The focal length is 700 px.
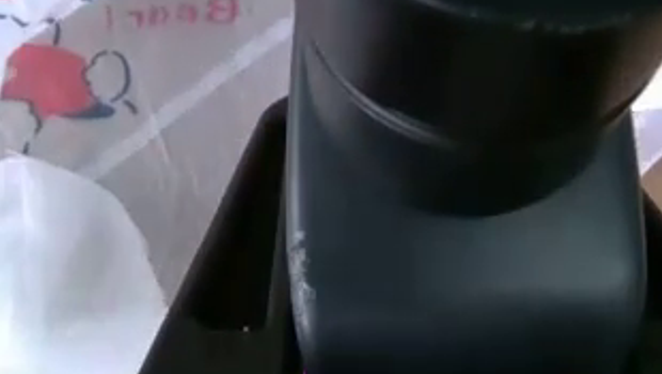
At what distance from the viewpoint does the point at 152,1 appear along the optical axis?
350 mm

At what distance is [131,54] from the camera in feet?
1.124

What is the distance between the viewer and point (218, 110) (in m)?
0.335

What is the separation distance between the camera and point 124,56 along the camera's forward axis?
342 mm
